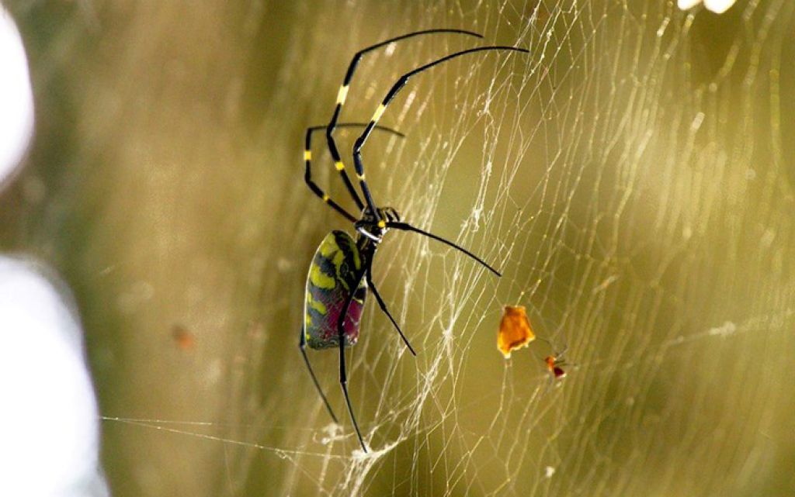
Question: I'd like the distance from the camera to point (x=91, y=291).
Answer: 8.0 inches

Question: The spider located at (x=356, y=255) — depth?
Answer: 6.0 inches

Question: Distance of the orange leaf fragment from the lens?
Answer: 6.2 inches

Question: Need depth of point (x=647, y=89) from the camera.
Answer: 8.1 inches

Question: At what distance from the camera does point (x=77, y=272) appear?
Answer: 7.9 inches

Question: Could you estimate how far point (x=132, y=158) is from the camera?
Answer: 8.2 inches

Question: Give me the direct distance from the spider located at (x=356, y=255) to the orange leaf fragment located at (x=514, y=330).
Answer: 1.1 inches

